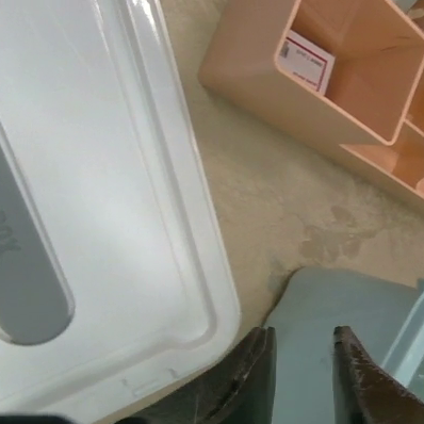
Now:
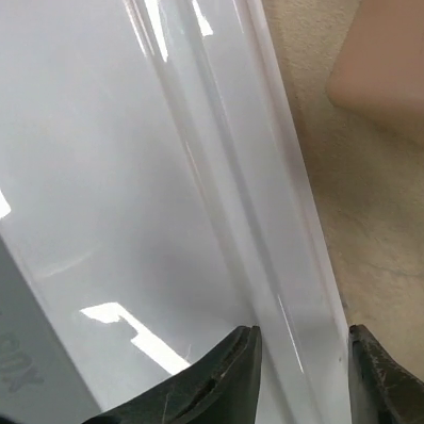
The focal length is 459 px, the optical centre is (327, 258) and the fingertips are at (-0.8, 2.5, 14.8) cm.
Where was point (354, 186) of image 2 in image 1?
[216, 137]
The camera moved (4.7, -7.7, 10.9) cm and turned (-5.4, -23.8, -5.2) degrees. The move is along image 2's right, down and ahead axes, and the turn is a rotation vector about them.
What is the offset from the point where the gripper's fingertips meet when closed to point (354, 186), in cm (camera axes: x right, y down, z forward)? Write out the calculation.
Same point in image 1: (216, 137)
Lens distortion: small
Corrected for the turn = (216, 137) rotated by (5.4, 23.8, 5.2) degrees = (423, 89)
Disparity in y = 89 - 186 = -97 px
Pixels from centre = 89 - 258 = -169 px
Depth = (focal length * move down - pixels from centre * move ahead) / disparity = (459 * (-7.7) - (-169) * 10.9) / (-97) = (-3534.3 - (-1842.1)) / (-97) = -1692.2 / (-97) = 17.4 cm
Right of the camera = (x - centre x) * depth / focal length = (354 - 327) * 17.4 / 459 = 1.0 cm
Down from the camera = (y - centre y) * depth / focal length = (186 - 258) * 17.4 / 459 = -2.7 cm
Offset = (right, down, depth) - fingertips = (1.0, -2.7, 17.4) - (-0.8, 2.5, 14.8) = (1.8, -5.2, 2.6) cm
Would closing now pinch that exact spot? no
